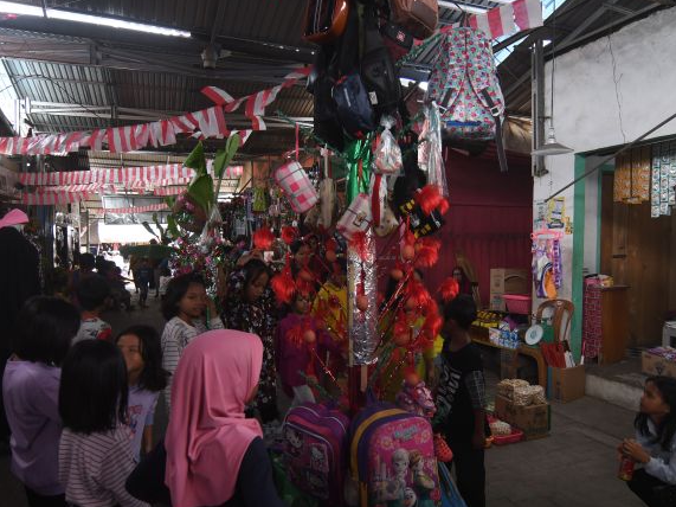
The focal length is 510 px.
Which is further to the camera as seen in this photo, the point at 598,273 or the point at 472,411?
the point at 598,273

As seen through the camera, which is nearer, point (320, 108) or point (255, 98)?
point (320, 108)

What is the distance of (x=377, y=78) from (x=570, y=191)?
4.55 metres

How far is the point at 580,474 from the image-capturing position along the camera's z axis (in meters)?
3.93

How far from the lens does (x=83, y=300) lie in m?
3.66

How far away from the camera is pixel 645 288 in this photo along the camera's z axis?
22.5 feet

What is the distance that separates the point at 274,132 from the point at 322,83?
886cm

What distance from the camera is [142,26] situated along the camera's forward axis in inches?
235

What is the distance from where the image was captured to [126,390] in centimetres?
203

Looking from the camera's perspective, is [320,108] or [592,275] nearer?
[320,108]

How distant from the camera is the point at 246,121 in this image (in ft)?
31.3

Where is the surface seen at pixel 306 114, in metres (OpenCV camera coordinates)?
(-0.57, -2.52, 9.37)

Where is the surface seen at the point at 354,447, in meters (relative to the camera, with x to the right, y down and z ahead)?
(0.07, 0.77, 2.01)

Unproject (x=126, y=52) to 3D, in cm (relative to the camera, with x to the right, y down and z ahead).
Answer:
(-243, -230, 603)

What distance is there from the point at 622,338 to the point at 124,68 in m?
6.84

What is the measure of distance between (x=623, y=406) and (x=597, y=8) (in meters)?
4.42

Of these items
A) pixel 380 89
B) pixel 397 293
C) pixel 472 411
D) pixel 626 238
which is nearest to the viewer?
pixel 380 89

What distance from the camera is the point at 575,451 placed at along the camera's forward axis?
436 cm

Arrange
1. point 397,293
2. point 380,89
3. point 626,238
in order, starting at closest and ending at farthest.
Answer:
point 380,89
point 397,293
point 626,238

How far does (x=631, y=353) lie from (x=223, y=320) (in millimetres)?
5390

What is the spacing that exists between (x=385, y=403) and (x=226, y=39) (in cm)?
525

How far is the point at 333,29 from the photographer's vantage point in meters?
2.21

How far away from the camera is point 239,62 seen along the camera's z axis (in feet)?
21.9
